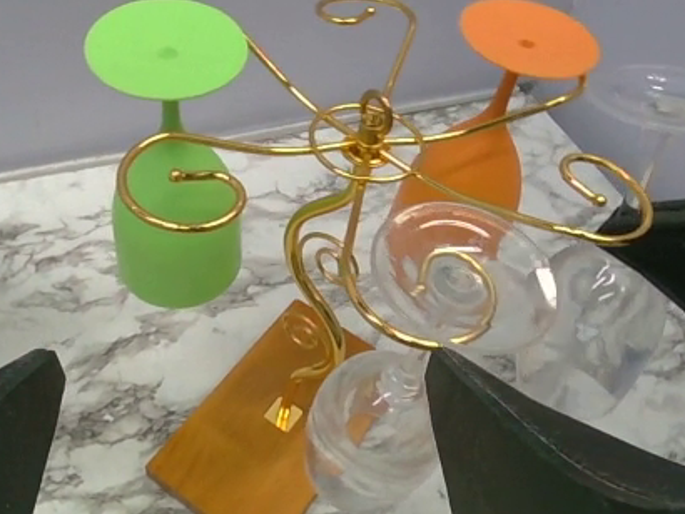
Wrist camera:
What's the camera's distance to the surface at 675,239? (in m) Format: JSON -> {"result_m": 0.307}
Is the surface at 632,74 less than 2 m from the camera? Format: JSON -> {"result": true}
